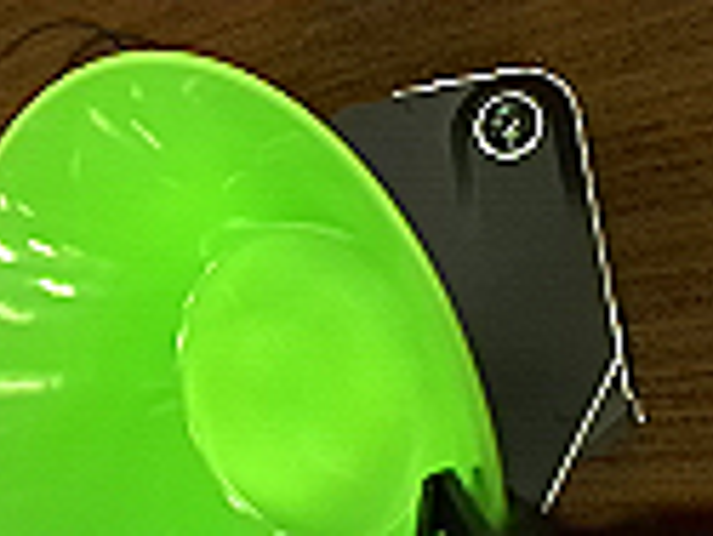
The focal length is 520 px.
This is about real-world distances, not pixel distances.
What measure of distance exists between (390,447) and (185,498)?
0.075 metres

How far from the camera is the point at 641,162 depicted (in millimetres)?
634

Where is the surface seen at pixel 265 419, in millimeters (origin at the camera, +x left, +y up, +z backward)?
(30, -51, -174)

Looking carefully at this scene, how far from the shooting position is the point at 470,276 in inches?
17.15

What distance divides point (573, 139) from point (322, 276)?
0.354 metres

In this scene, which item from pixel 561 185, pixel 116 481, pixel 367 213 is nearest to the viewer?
pixel 367 213

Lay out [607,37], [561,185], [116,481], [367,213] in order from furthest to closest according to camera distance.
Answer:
1. [607,37]
2. [561,185]
3. [116,481]
4. [367,213]

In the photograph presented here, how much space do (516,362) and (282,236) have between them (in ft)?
0.930

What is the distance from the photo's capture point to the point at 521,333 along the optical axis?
40.8cm

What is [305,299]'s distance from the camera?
166mm

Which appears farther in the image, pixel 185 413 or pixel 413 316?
pixel 185 413

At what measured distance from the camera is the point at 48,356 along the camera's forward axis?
0.174 m

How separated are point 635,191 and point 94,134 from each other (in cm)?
65.3

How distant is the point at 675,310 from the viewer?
0.634m

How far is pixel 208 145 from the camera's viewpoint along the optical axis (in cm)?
15.1

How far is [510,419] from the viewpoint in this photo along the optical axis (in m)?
0.400

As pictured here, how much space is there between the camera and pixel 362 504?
6.27 inches

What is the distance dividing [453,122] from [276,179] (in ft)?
1.138

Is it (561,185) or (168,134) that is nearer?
(168,134)

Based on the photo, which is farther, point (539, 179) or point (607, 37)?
point (607, 37)

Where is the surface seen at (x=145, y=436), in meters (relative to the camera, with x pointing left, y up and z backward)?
(0.072, -0.058, -0.179)

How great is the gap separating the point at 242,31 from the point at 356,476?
0.878 metres

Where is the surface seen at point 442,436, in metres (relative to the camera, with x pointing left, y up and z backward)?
(-0.024, -0.046, -0.140)
